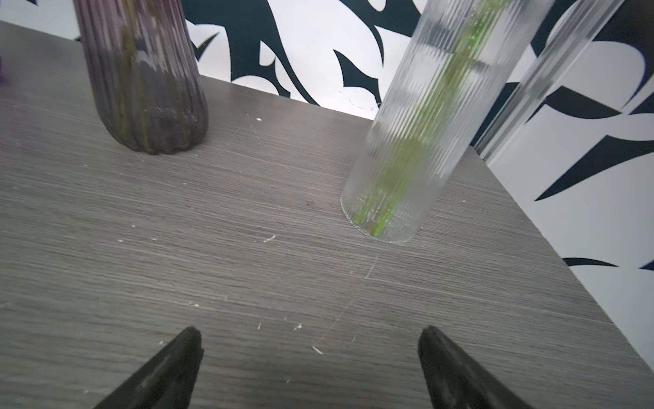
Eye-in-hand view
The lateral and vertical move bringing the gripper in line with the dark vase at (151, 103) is 6.1 in to the left and 2.9 in up.
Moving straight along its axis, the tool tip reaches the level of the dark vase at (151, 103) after 6.3 in.
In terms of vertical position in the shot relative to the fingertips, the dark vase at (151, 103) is further up.
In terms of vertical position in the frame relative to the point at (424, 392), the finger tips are further up.
